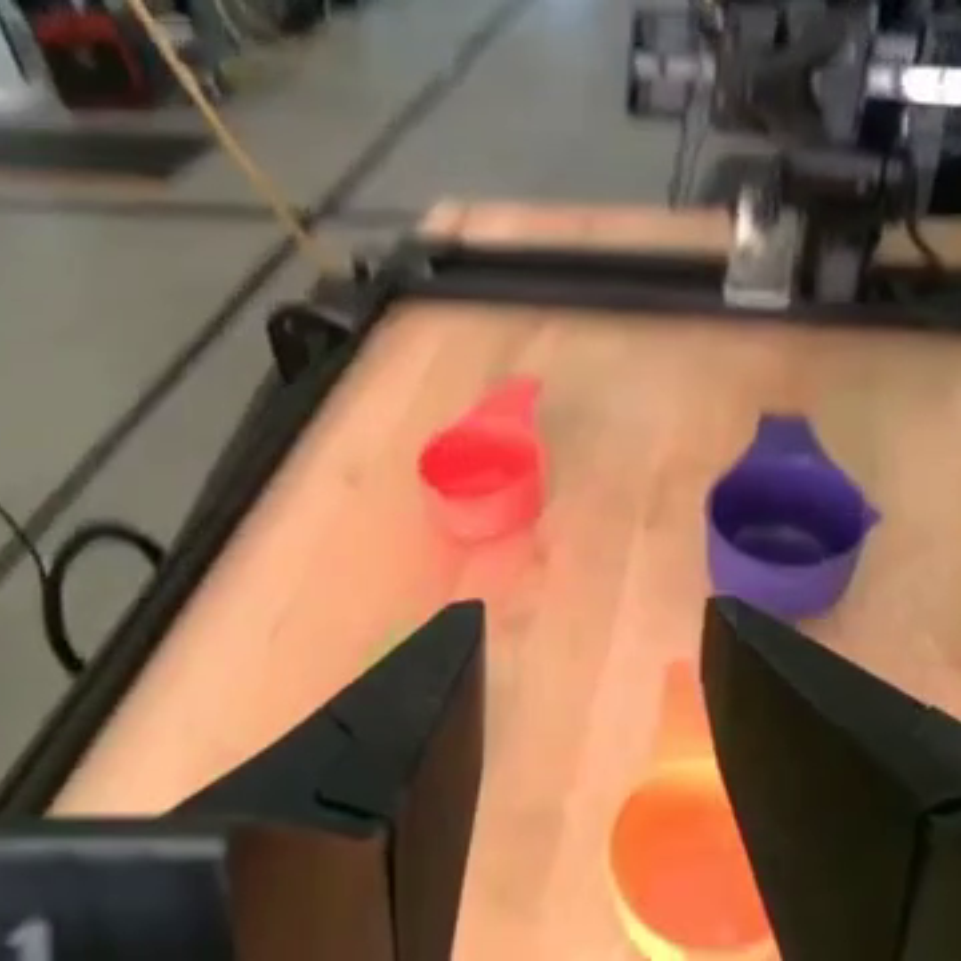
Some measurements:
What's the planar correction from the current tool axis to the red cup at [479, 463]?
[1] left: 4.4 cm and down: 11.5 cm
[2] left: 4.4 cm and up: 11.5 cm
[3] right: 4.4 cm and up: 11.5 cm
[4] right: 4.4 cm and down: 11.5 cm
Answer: 1
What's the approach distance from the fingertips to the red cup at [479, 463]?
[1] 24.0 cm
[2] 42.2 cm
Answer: 2
